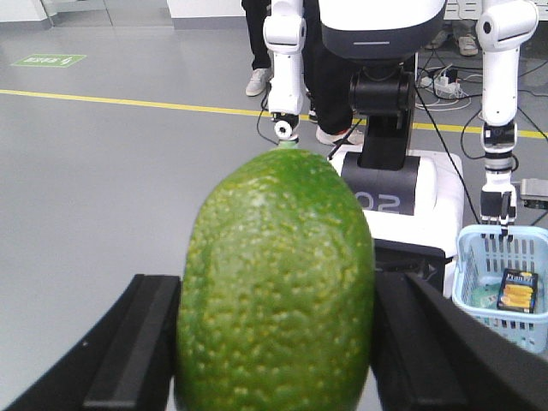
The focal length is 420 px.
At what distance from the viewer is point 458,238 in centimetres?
114.4

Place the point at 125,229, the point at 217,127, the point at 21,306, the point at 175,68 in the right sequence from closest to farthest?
1. the point at 21,306
2. the point at 125,229
3. the point at 217,127
4. the point at 175,68

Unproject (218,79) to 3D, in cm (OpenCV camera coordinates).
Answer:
(-38.2, -81.1, 305.7)

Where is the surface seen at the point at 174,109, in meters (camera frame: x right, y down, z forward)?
(-0.636, -0.539, 2.770)

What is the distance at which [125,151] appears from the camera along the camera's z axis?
241.3cm

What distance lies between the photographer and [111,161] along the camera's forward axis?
235.8cm

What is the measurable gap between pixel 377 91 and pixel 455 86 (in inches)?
62.31

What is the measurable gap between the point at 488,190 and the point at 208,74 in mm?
2508

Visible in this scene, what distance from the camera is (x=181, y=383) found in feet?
0.342

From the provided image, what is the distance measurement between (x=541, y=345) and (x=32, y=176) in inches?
95.18

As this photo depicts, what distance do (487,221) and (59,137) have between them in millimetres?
2522

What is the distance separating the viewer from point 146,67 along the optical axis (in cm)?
351.0

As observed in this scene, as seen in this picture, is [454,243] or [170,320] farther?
[454,243]

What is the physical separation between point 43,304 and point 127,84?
211.4 centimetres

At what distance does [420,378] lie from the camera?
0.271 ft

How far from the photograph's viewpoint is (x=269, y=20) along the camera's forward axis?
1.054 metres

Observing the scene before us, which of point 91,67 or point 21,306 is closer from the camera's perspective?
point 21,306

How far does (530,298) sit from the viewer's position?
1158 mm

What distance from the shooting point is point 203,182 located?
2047 mm

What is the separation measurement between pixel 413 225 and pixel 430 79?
1576 mm

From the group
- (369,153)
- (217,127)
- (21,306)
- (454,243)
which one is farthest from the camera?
(217,127)

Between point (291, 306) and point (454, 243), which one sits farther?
point (454, 243)

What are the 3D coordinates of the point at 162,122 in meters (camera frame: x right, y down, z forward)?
(-0.680, -0.428, 2.638)
